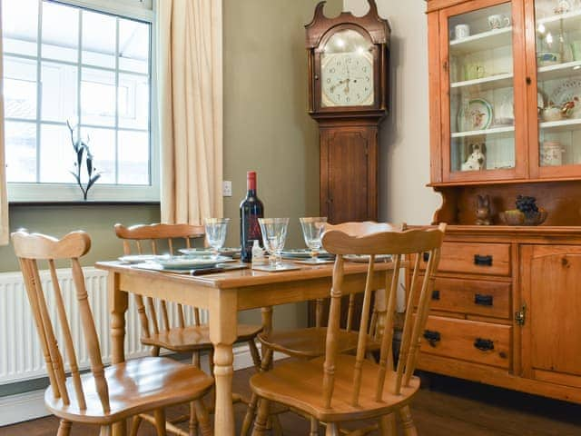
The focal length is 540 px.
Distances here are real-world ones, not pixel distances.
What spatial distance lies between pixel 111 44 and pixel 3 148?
35.4 inches

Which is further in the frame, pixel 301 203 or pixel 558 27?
pixel 301 203

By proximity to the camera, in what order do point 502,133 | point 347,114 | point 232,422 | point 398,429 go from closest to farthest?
point 232,422, point 398,429, point 502,133, point 347,114

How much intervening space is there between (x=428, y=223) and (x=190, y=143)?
154 centimetres

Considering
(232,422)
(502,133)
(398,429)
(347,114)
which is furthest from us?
(347,114)

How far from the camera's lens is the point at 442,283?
2680 mm

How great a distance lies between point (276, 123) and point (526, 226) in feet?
5.52

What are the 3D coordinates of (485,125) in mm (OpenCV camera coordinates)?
(1029, -487, 2832)

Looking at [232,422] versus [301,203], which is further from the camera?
[301,203]

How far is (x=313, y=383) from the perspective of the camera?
1.50m

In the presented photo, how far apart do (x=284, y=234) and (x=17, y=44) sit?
1.81m

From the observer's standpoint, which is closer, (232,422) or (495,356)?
(232,422)

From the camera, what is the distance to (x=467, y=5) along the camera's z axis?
2812mm

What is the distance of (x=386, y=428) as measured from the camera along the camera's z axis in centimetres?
163

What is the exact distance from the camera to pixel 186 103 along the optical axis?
9.57 ft

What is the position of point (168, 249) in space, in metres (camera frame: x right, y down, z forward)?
(-0.68, 0.17, 2.98)

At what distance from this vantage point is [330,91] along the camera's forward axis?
10.7 feet

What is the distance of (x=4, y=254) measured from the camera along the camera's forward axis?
2.43 metres

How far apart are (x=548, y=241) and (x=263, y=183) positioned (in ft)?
5.56

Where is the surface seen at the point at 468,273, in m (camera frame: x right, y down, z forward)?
(0.87, 0.27, 2.61)

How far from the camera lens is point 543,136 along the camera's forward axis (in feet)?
8.52

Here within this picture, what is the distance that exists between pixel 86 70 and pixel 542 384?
2.70 meters

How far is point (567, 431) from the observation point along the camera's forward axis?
225cm
